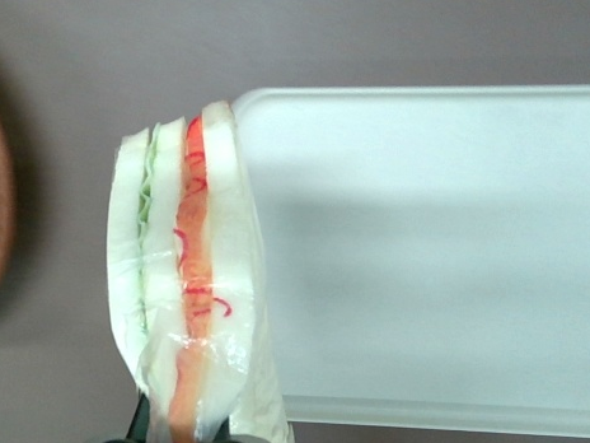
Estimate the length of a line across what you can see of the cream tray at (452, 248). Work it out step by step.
Real span ≈ 26.8 cm
Edges: (431, 88), (431, 428)
Span in pixels = 428 - 88 = 340 px
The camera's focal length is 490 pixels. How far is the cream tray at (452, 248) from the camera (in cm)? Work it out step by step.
Distance = focal length * real span / span in pixels = 490 * 26.8 / 340 = 38.6 cm
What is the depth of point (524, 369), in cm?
38.5
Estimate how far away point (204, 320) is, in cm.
13.8
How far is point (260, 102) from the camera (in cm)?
35.0
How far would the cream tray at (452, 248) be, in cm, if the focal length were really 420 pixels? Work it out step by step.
Distance = focal length * real span / span in pixels = 420 * 26.8 / 340 = 33.1 cm
